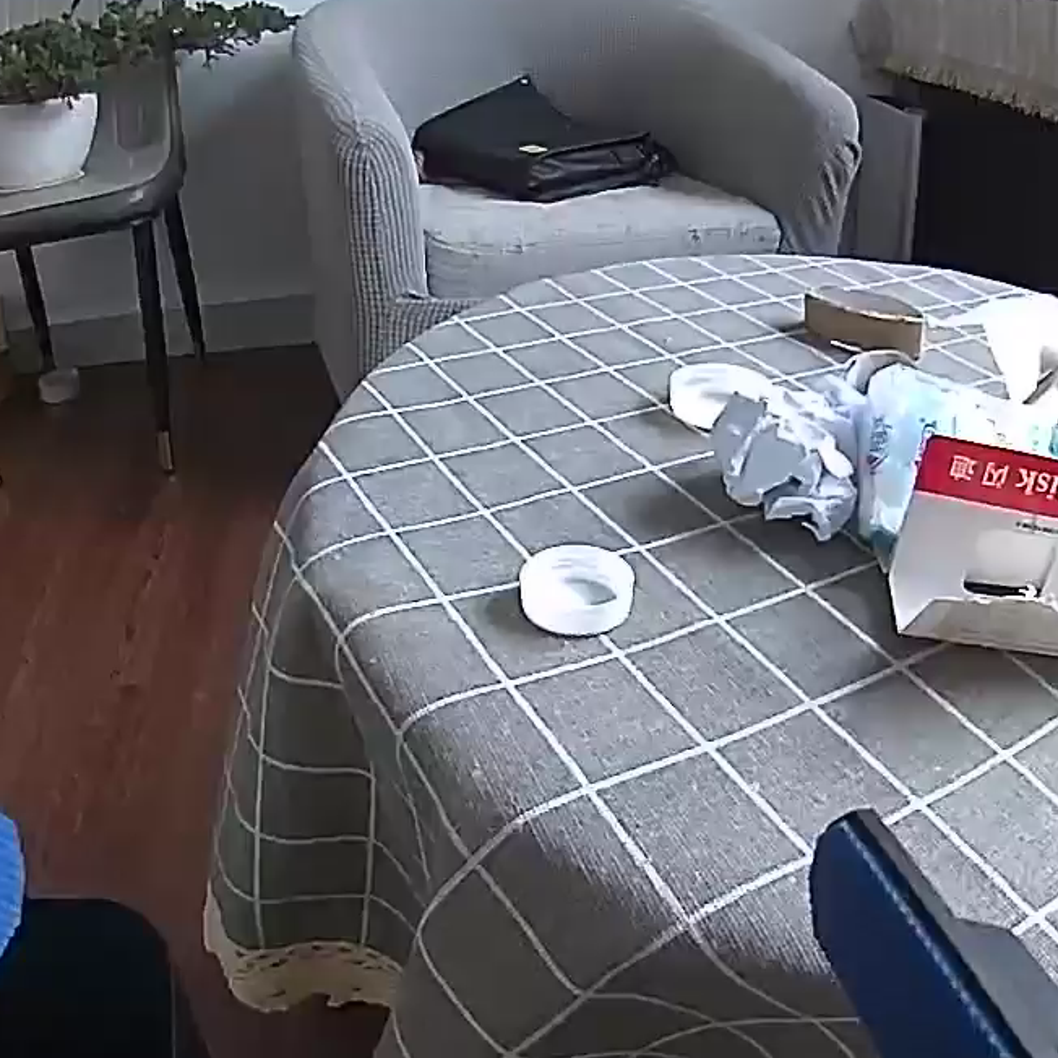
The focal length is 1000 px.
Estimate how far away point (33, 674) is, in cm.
109.0
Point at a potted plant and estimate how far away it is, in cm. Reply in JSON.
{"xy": [41, 104], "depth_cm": 128.9}
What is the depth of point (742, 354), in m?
0.420
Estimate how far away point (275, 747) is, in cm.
31.8
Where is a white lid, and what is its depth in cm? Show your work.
Location: (573, 588)
Opposite edges: (518, 590), (635, 590)
Size in pixels = 635 - 518 = 117 px
Physical size: about 3.3 cm
Distance = focal length * physical size / size in pixels = 1000 * 3.3 / 117 = 28.2 cm
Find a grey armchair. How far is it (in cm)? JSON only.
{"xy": [714, 85], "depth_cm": 128.3}
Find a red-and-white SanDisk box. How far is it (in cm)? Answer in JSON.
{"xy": [1026, 534], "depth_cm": 24.7}
